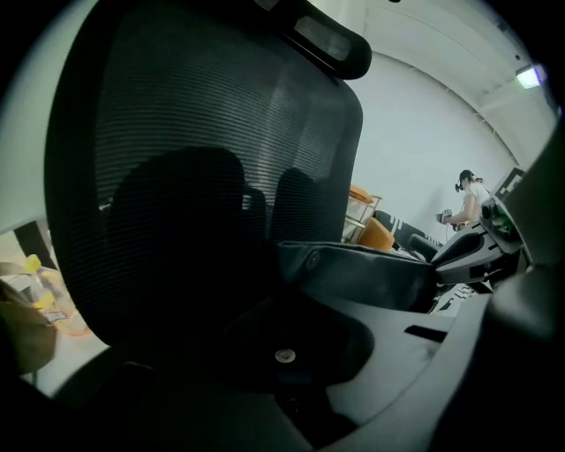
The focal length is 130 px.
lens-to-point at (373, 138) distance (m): 1.33
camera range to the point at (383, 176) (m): 1.45
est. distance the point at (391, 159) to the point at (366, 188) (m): 0.52
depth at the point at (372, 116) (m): 1.23
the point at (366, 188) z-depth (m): 1.58
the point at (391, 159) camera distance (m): 1.34
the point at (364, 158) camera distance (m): 1.47
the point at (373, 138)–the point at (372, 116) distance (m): 0.29
